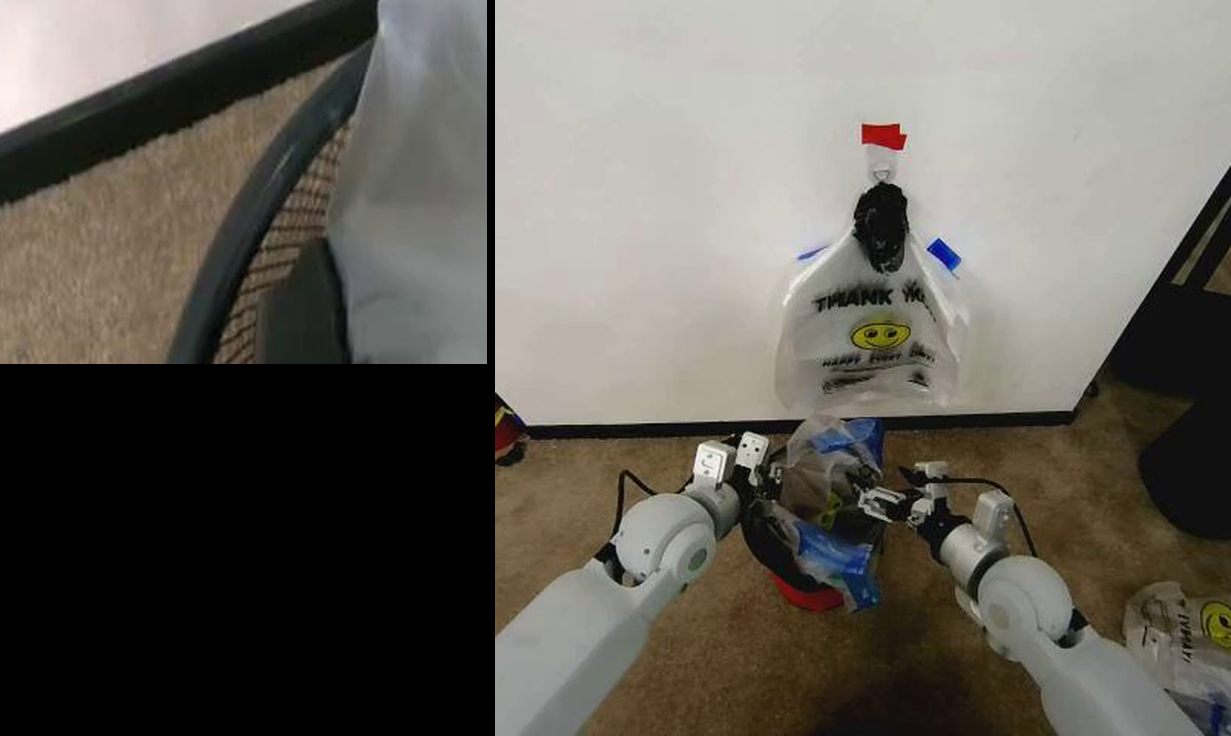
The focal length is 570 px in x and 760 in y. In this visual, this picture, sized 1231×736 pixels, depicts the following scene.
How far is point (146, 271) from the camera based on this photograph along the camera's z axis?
0.397 meters

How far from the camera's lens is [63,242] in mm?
406

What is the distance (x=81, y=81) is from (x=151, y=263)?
100 mm

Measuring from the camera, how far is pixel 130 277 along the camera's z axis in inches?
15.58

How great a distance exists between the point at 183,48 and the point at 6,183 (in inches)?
5.49

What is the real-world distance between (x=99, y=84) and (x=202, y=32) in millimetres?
72

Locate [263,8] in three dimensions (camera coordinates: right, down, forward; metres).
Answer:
(0.015, -0.088, 0.401)

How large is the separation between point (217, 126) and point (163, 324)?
12.1 cm

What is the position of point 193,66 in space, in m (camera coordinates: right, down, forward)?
(-0.033, -0.058, 0.408)

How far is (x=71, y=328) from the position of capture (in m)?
0.383

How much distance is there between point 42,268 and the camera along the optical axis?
15.71 inches

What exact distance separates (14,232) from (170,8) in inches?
6.36

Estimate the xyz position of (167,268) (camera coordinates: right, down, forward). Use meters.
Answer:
(-0.052, 0.046, 0.398)

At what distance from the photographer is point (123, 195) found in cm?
41.8

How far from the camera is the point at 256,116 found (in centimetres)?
44.0

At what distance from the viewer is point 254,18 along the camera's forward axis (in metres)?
0.404

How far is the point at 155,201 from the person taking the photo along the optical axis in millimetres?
416
